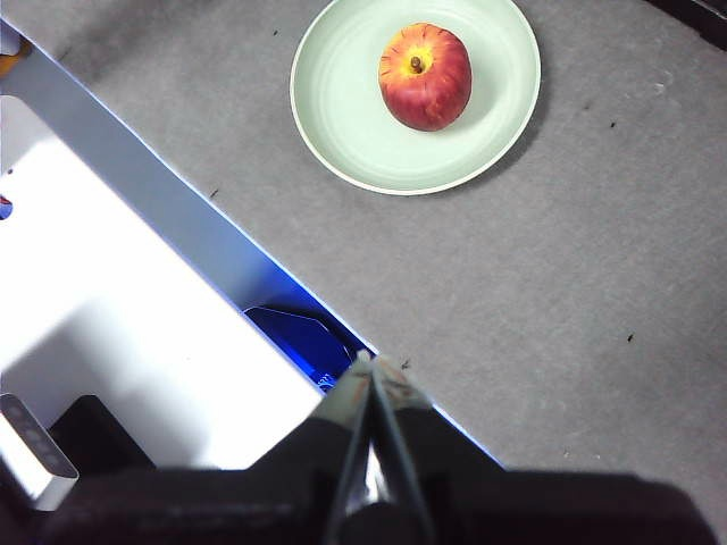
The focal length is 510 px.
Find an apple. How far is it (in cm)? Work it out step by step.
Pixel: (426, 76)
Endpoints: (378, 77), (471, 77)
Apparent size = 471 − 378 = 93 px
Real size ≈ 6.8 cm
Depth = focal length × real size / apparent size = 510 × 6.8 / 93 = 37.3 cm
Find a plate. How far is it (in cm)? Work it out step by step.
Pixel: (342, 102)
Endpoints: (290, 97), (537, 97)
Apparent size = 537 − 290 = 247 px
Real size ≈ 20.0 cm
Depth = focal length × real size / apparent size = 510 × 20.0 / 247 = 41.3 cm
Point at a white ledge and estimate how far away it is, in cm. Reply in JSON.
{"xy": [126, 329], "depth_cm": 42.0}
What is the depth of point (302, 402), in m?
0.390
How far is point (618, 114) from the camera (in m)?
0.404
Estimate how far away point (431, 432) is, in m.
0.091
